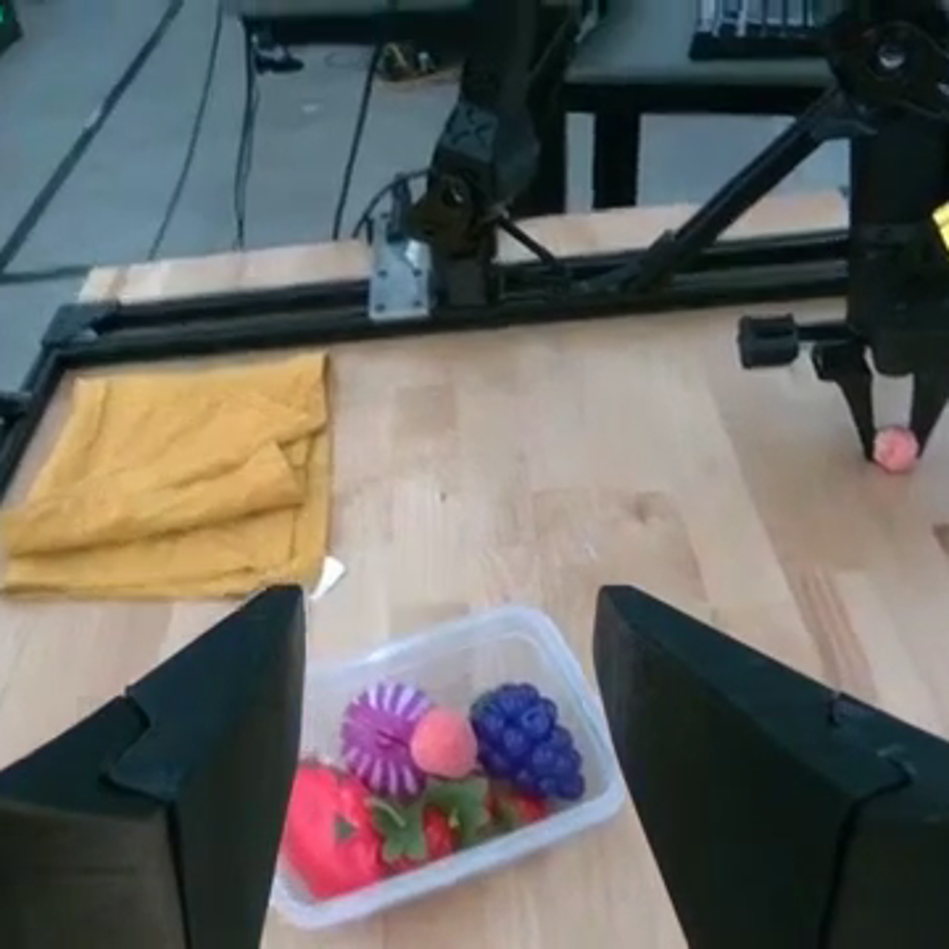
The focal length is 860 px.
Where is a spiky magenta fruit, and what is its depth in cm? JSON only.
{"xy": [380, 720], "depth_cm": 42.0}
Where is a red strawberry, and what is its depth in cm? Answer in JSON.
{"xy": [333, 847], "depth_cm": 38.2}
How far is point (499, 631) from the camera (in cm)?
44.9
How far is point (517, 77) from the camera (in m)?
0.59
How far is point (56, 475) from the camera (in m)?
0.64
